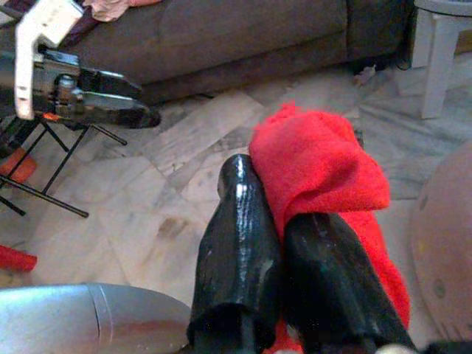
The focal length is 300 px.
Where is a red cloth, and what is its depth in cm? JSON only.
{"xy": [13, 259], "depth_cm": 114.0}
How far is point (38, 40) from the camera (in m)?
0.248
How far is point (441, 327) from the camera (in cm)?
59.5
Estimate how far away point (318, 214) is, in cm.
6.1
